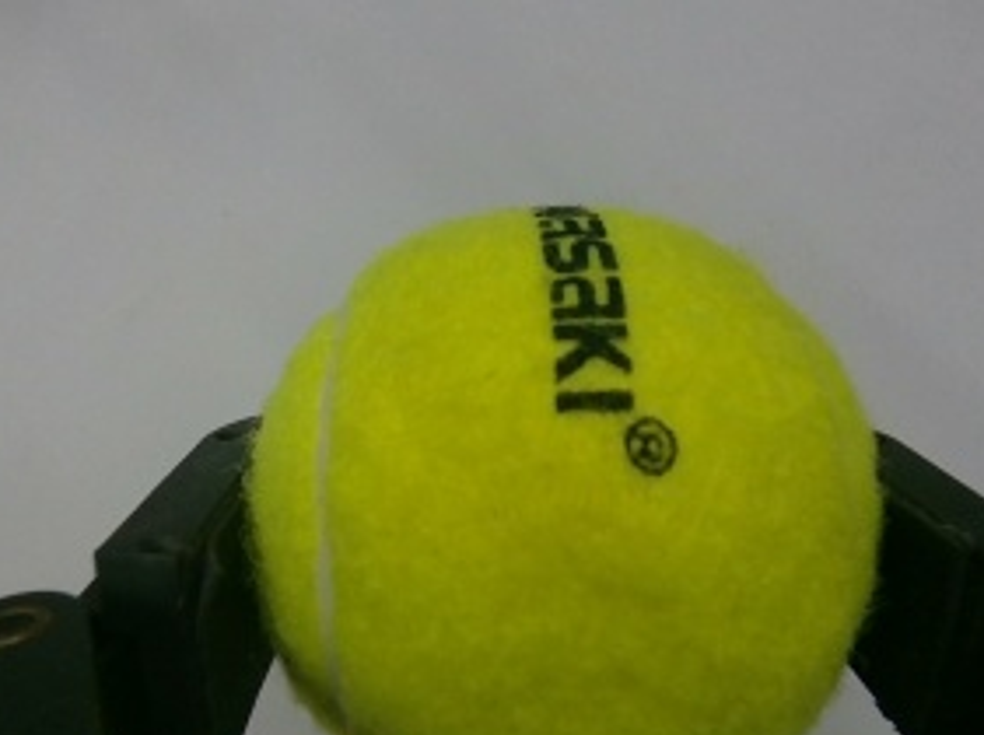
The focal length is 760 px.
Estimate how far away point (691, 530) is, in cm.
6.1
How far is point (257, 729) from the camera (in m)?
0.181
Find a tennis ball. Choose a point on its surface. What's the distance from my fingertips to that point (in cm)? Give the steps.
Where the fingertips would meet: at (538, 463), depth ≈ 11.2 cm
Tennis ball: at (565, 498), depth ≈ 6.1 cm
Ahead = object depth − fingertip depth = 6.1 − 11.2 = -5.1 cm
Right of the fingertips ≈ -0.2 cm
Down from the fingertips ≈ 0.0 cm
Distance = √(ahead² + right² + down²) = √((-5.1)² + (-0.2)² + 0.0²) = 5.1 cm
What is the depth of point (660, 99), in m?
0.221
